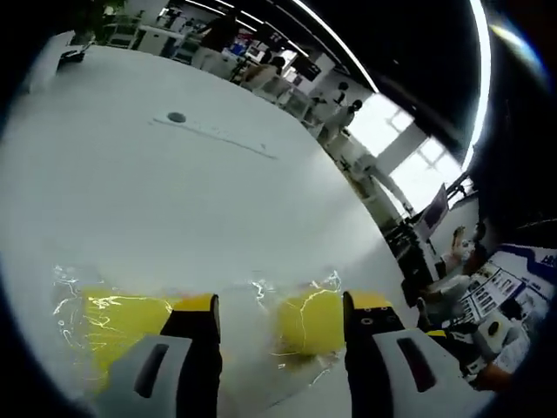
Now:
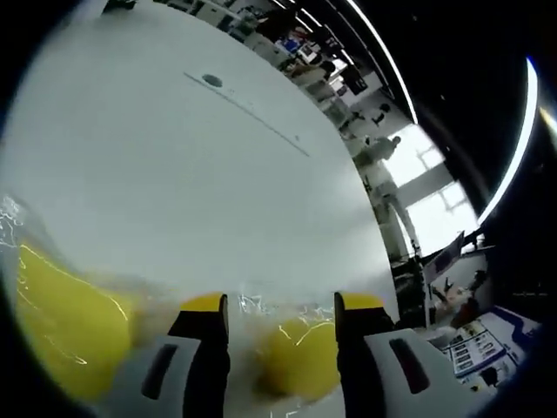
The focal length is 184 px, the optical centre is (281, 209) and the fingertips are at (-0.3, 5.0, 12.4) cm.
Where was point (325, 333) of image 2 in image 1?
[326, 298]
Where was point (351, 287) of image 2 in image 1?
[345, 262]
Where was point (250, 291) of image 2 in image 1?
[257, 278]
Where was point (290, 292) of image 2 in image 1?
[290, 274]
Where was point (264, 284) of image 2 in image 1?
[266, 271]
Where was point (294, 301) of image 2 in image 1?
[298, 281]
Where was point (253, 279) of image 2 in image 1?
[256, 269]
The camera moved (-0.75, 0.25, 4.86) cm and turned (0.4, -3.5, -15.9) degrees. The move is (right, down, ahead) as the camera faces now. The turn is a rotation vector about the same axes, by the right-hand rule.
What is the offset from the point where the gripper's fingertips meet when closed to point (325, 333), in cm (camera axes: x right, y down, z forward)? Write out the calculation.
Same point in image 1: (326, 298)
Lens distortion: too large to triangulate
Estimated depth ≈ 13.3 cm
Right of the camera ≈ 3.9 cm
Down from the camera ≈ 11.0 cm
From the fingertips = (right, down, depth) - fingertips = (3.9, 11.0, 13.3) - (-0.3, 5.0, 12.4) = (4.2, 6.0, 0.9) cm
Between the fingers? no
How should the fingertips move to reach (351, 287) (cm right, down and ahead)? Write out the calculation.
Same point in image 1: (345, 262)
Lens distortion: too large to triangulate
Estimated depth ≈ 27.6 cm
Right of the camera ≈ 11.7 cm
Down from the camera ≈ 13.3 cm
From the fingertips = (right, down, depth) - fingertips = (11.7, 13.3, 27.6) - (-0.3, 5.0, 12.4) = (12.0, 8.3, 15.2) cm
Between the fingers? no
